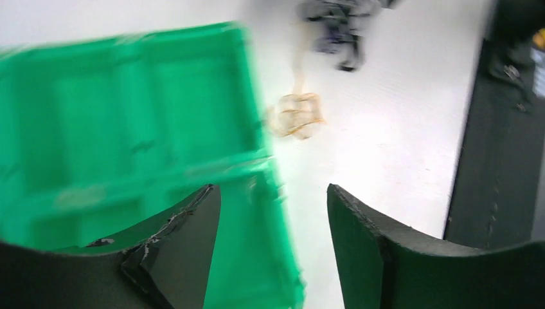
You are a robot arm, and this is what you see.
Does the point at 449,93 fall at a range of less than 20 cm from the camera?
no
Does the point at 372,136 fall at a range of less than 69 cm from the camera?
yes
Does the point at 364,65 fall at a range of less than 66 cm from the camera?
yes
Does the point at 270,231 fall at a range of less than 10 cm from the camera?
no
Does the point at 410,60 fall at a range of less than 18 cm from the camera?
no
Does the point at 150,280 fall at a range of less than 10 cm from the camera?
yes
